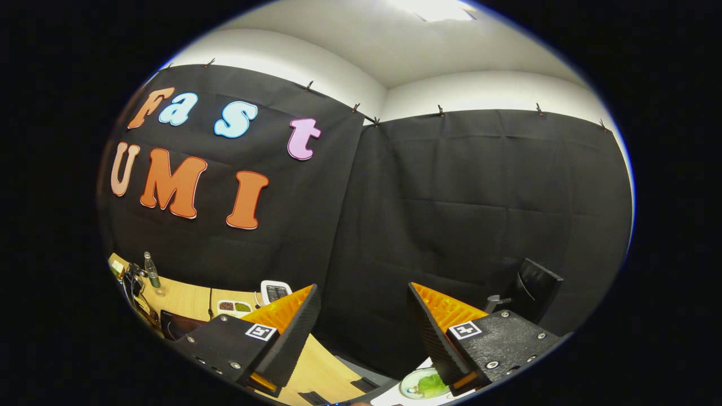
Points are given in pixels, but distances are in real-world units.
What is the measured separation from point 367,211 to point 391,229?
0.19 m

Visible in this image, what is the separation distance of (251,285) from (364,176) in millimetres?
941

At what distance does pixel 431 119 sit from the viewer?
84.1cm

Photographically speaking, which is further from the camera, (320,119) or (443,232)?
(320,119)

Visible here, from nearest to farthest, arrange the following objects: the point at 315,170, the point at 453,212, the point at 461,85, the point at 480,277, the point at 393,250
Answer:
the point at 480,277 → the point at 453,212 → the point at 393,250 → the point at 315,170 → the point at 461,85

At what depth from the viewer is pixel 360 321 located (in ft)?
2.63

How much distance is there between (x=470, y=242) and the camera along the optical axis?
0.58 m

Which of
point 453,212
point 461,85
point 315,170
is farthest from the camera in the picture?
point 461,85

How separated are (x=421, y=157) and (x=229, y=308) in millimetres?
1157

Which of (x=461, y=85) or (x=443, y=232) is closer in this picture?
(x=443, y=232)

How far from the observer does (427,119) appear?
0.86 metres

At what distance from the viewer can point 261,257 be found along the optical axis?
0.77 meters

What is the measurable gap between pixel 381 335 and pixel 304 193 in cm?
93.3

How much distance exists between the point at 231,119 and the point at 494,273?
1.30 meters

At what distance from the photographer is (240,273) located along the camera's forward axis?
0.69 metres

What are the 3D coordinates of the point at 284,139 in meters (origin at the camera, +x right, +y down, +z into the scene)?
(-0.387, -0.380, 0.773)

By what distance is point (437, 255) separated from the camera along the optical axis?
650mm

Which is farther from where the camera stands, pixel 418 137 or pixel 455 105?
pixel 455 105

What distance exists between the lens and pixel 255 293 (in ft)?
2.20

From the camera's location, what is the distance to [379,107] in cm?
186.1

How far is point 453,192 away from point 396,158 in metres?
0.39

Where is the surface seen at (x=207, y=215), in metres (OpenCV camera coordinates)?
(-0.676, 0.038, 0.570)

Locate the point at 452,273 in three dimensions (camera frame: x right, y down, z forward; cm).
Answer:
(34.4, 28.6, 58.9)
